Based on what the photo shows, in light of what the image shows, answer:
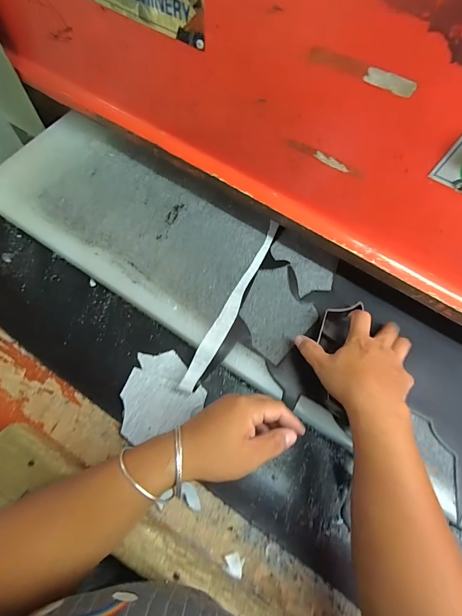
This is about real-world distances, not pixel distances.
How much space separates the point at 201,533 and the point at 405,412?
0.877 ft

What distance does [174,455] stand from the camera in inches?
10.97

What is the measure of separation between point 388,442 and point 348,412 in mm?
44

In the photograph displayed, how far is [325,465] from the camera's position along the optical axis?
424mm

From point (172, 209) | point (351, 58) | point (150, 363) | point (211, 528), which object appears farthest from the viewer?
point (172, 209)

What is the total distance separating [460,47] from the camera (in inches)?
9.15

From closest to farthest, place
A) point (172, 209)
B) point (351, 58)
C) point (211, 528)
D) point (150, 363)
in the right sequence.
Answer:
point (351, 58) < point (211, 528) < point (150, 363) < point (172, 209)

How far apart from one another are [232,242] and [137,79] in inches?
9.73

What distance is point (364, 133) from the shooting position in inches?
12.59

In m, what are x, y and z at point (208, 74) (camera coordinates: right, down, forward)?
(-0.026, -0.264, 0.361)

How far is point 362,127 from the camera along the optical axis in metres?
0.316

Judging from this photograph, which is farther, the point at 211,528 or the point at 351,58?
the point at 211,528

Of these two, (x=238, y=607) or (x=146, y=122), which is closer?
(x=238, y=607)

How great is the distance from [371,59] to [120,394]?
44.0cm

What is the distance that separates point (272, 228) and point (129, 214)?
8.90 inches

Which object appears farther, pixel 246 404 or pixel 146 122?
pixel 146 122

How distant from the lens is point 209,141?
429 millimetres

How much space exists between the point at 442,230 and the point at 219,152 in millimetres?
291

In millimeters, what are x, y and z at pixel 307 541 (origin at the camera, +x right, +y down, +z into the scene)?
(91, 279, 382)

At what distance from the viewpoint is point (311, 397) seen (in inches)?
16.41

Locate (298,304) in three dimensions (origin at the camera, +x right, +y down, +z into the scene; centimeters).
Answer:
(9.8, -0.5, 46.6)

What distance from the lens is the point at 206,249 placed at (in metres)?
0.489

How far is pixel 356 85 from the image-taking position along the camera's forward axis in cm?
29.0
